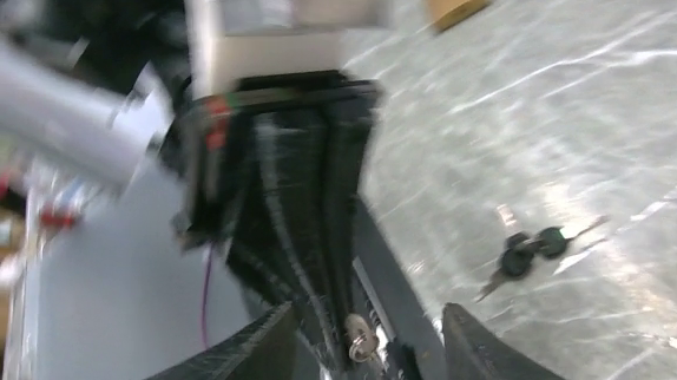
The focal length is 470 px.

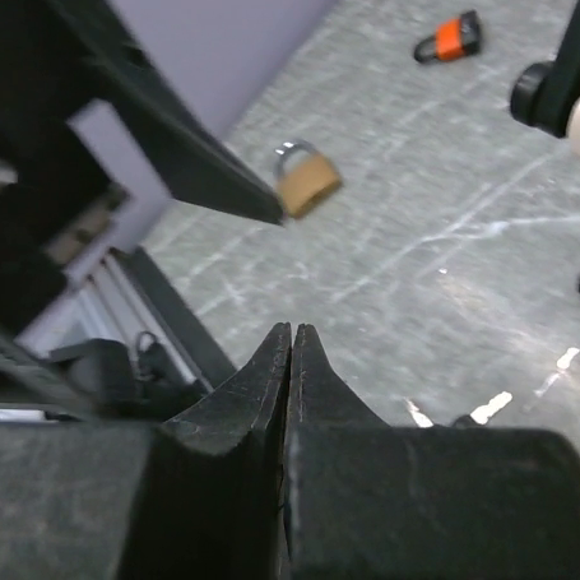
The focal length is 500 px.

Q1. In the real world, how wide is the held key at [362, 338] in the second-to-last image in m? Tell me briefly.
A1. Probably around 0.013 m.

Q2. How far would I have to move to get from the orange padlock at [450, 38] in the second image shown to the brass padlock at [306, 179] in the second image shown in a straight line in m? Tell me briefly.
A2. That's roughly 0.209 m.

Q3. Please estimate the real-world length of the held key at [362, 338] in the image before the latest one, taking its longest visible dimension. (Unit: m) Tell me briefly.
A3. Maybe 0.022 m.

